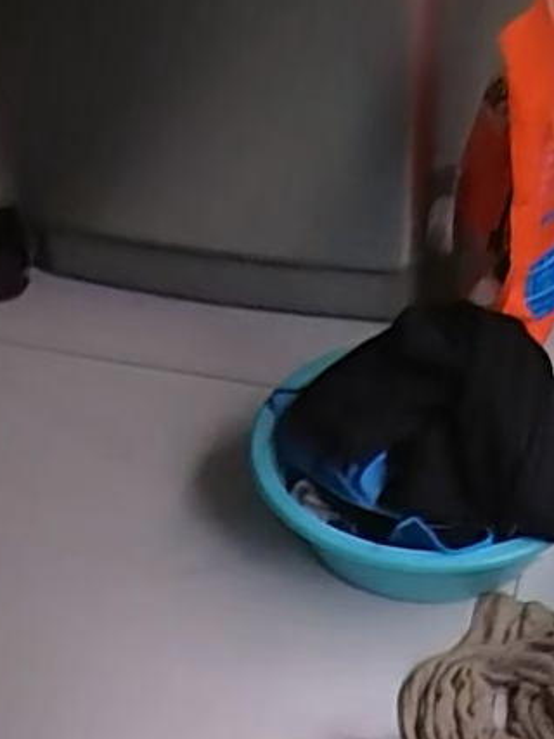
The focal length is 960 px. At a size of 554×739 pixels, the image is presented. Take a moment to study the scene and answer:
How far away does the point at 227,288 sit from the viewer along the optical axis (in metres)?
1.36

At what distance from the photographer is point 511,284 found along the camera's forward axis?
3.901 ft

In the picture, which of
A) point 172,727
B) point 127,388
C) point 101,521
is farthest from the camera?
point 127,388

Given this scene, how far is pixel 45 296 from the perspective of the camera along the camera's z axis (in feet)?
4.67

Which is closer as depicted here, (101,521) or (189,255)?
(101,521)

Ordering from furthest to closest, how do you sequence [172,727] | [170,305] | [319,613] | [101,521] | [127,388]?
[170,305], [127,388], [101,521], [319,613], [172,727]

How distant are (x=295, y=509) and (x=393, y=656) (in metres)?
0.18

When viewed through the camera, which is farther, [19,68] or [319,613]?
[19,68]

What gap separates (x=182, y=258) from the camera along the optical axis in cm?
137.3

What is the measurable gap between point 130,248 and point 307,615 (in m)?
0.63

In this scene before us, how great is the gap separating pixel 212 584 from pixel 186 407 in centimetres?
27.3

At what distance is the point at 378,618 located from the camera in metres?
0.96

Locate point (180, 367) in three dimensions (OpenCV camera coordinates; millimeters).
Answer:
(-121, 2, 1285)

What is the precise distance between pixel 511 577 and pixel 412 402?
0.714 ft

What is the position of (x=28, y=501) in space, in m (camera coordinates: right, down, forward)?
(-0.284, 0.154, 1.146)

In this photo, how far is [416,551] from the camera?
852 millimetres

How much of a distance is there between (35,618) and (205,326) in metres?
0.49

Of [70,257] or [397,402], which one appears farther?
[70,257]

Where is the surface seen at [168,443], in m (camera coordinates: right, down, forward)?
(-0.128, 0.091, 1.182)

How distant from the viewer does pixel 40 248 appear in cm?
145.9

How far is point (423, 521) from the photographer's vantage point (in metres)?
0.85

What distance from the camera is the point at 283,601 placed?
0.98 m

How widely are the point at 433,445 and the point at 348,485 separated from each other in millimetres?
94
